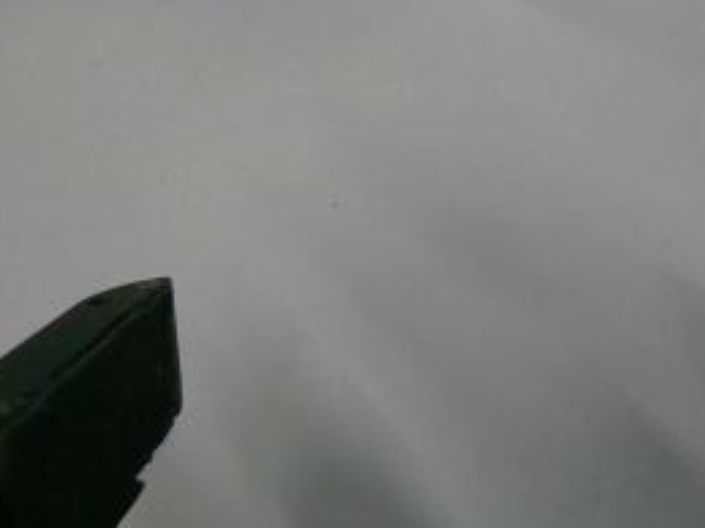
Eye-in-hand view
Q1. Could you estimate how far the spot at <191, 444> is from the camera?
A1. 12.1 centimeters

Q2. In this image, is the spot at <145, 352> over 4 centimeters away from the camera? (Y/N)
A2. Y

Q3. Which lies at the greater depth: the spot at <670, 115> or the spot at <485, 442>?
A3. the spot at <670, 115>

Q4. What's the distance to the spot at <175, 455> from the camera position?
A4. 12.0 centimeters

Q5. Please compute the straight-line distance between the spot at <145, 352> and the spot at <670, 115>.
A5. 13.9 centimeters

